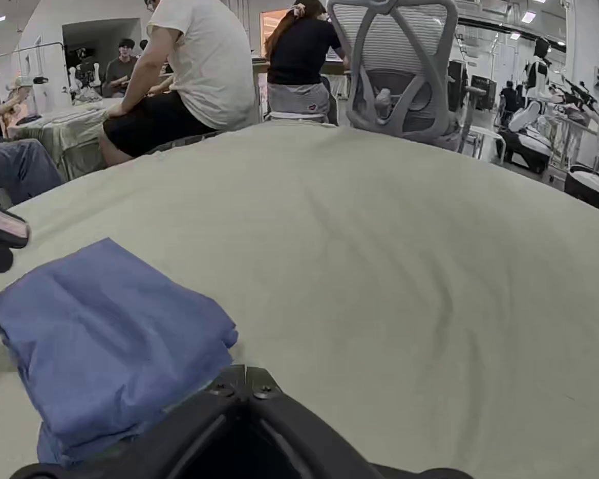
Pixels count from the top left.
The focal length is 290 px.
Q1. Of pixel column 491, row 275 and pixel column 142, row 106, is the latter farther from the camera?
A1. yes

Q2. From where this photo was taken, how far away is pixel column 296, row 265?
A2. 13.1 inches

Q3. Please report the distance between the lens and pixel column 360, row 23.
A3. 35.4 inches

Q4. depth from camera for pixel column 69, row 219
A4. 15.6 inches

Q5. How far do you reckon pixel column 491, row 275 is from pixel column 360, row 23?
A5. 40.2 inches

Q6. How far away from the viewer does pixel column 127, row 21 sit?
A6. 176.2 inches

